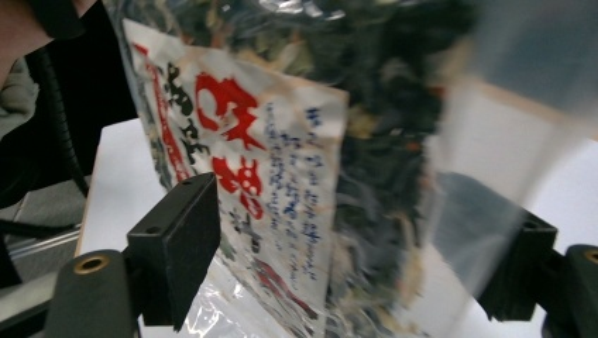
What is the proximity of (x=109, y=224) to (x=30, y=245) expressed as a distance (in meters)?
1.23

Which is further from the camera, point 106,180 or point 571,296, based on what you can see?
point 106,180

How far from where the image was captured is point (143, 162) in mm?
364

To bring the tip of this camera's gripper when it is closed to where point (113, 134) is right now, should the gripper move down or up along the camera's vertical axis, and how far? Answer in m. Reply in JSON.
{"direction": "up", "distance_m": 0.055}

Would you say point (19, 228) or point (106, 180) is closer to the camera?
point (106, 180)

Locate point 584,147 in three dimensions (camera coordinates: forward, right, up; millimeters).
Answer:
(313, 294, 22)

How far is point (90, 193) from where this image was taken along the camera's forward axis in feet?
1.08

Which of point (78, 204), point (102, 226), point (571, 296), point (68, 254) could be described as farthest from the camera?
point (78, 204)

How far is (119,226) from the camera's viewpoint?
0.28m

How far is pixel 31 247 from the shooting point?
114.8 centimetres

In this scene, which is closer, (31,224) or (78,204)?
(31,224)

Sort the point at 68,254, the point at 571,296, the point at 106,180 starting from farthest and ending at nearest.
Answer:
the point at 68,254 → the point at 106,180 → the point at 571,296

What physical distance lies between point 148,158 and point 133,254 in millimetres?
339

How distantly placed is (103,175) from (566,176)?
478 millimetres

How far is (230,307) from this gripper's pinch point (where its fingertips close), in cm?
14.5

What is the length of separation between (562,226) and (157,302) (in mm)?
295

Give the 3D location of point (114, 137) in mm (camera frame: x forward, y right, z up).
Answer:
(421, -253, 43)

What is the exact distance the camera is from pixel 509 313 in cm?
7.3

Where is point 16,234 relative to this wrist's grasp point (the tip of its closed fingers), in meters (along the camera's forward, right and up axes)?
(1.084, -1.117, -0.252)

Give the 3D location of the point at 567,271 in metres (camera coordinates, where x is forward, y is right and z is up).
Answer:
(0.061, 0.054, -0.021)

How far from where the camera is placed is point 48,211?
1.37 metres

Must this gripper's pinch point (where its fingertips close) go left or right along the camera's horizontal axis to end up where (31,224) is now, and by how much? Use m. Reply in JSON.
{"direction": "left", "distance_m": 1.083}

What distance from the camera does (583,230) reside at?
23.5cm

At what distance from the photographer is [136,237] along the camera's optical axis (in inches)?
2.54

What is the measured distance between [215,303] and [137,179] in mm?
191

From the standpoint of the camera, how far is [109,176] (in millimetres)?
349

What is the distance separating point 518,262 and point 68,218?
1.64m
